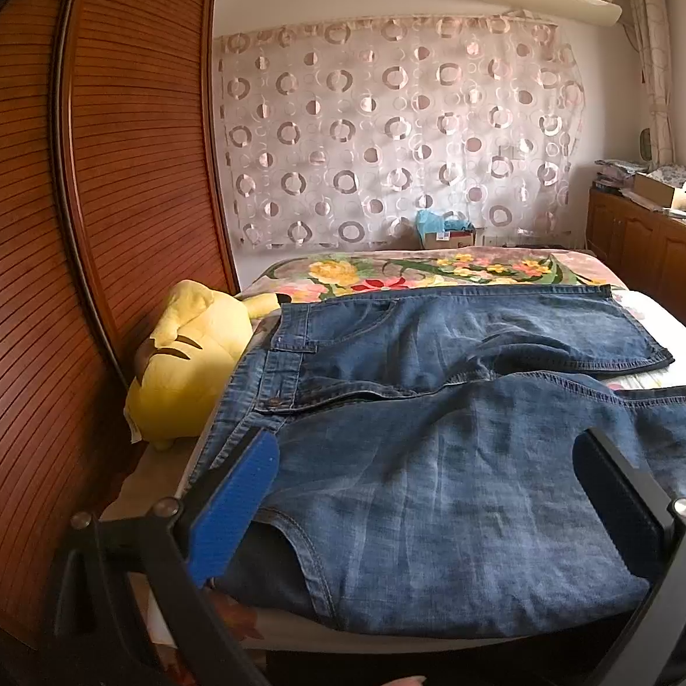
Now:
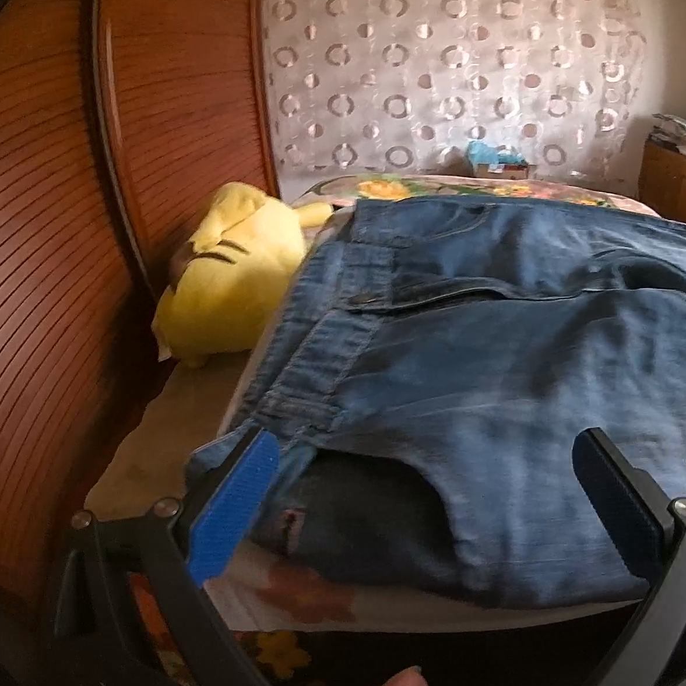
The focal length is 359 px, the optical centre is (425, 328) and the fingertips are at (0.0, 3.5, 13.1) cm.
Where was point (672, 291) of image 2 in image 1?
[540, 372]
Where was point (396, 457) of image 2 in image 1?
[272, 524]
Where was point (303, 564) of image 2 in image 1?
[222, 593]
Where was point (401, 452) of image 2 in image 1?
[275, 521]
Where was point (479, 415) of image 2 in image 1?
[331, 496]
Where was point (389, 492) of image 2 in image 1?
[271, 546]
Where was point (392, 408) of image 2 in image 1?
[283, 490]
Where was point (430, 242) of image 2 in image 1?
[336, 344]
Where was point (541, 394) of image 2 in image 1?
[388, 479]
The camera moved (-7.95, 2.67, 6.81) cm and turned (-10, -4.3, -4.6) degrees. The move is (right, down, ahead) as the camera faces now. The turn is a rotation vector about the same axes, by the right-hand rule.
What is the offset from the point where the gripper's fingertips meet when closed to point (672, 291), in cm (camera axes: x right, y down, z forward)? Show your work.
In image 1: (540, 372)
Lens distortion: too large to triangulate
Depth by eye ≈ 25.2 cm
Right of the camera ≈ 21.1 cm
Down from the camera ≈ -3.2 cm
From the fingertips = (right, down, depth) - fingertips = (21.1, -3.2, 25.2) - (0.0, 3.5, 13.1) = (21.1, -6.7, 12.1) cm
Between the fingers? no
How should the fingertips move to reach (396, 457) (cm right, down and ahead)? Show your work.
In image 1: (272, 524)
Lens distortion: too large to triangulate
Depth by eye ≈ 15.0 cm
Right of the camera ≈ -1.3 cm
Down from the camera ≈ 5.7 cm
From the fingertips = (right, down, depth) - fingertips = (-1.3, 5.7, 15.0) - (0.0, 3.5, 13.1) = (-1.3, 2.2, 1.9) cm
Between the fingers? no
